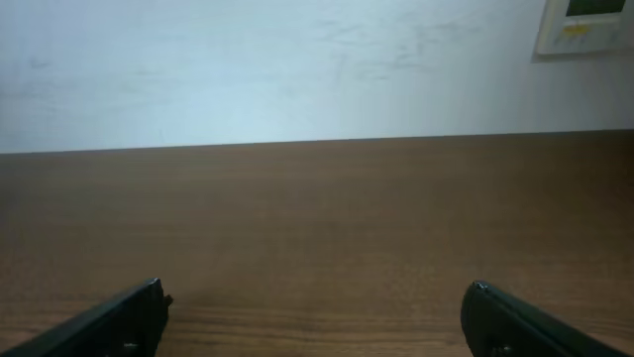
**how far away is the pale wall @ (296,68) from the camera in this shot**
56.7 centimeters

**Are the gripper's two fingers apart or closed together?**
Apart

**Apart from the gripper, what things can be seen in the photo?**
Brown wood-like surface, pale wall, white device with a dark screen

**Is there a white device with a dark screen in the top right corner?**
Yes, a white device with a dark screen is partly in view there.

